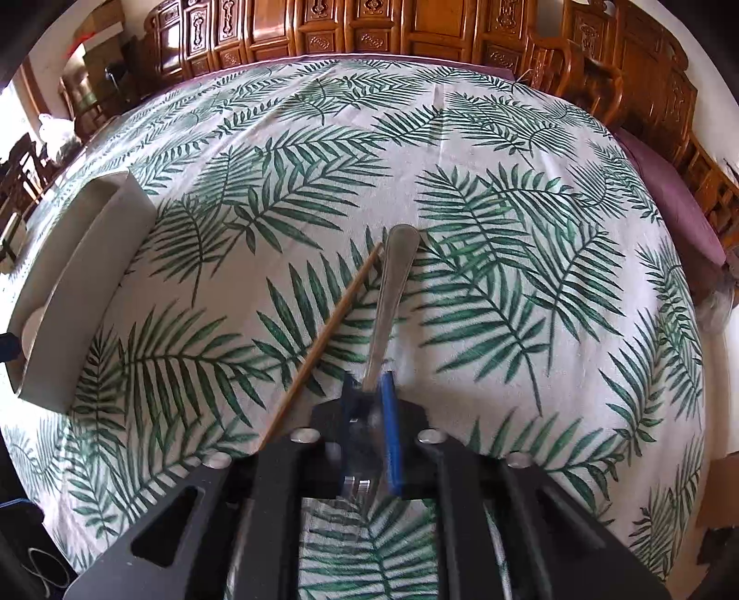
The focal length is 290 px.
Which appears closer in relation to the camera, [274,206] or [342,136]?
[274,206]

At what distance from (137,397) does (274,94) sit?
39.8 centimetres

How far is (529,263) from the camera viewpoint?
158mm

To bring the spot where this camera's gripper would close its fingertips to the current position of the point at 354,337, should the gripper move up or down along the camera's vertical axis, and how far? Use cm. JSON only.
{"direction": "up", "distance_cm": 2.4}

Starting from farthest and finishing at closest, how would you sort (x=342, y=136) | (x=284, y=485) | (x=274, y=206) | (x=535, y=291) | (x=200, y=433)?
(x=342, y=136)
(x=274, y=206)
(x=535, y=291)
(x=200, y=433)
(x=284, y=485)

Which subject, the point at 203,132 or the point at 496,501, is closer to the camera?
the point at 496,501

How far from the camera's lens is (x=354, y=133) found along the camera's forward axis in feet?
0.740

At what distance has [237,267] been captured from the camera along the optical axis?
6.42 inches

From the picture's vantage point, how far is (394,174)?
7.70 inches

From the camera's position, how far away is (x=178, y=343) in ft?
0.465

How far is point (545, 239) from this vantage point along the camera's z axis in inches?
6.59

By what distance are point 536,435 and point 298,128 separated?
319mm

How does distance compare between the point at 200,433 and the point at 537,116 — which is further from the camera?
the point at 537,116

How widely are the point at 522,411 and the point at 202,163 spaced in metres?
0.333

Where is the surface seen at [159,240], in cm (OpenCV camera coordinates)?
(-16.9, -5.8, 18.1)

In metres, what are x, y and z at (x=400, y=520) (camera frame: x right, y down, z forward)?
(0.015, 0.093, 0.101)

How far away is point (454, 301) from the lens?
0.485 ft

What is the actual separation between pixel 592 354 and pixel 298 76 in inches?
20.29

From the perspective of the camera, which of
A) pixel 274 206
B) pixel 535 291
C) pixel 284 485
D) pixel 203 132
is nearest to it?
pixel 284 485

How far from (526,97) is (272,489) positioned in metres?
0.528

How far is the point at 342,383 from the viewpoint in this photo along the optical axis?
13.1 centimetres

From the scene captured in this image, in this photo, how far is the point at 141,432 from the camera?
11.7 cm

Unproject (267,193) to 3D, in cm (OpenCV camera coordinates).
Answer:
(-7.6, -8.9, 19.3)

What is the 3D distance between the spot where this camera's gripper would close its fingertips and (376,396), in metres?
0.009

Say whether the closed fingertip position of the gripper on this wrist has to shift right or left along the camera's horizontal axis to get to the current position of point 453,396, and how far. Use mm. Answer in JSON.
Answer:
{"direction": "right", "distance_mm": 39}

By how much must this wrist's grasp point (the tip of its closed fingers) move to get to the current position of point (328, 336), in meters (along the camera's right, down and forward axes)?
(-0.021, -0.024, 0.012)

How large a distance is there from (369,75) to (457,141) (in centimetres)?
23.5
